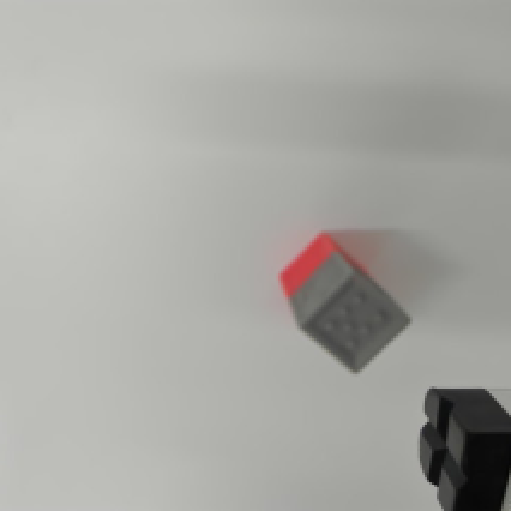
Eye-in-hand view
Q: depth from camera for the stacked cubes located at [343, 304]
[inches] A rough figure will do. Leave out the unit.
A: 14
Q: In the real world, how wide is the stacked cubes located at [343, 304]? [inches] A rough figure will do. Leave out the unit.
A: 2
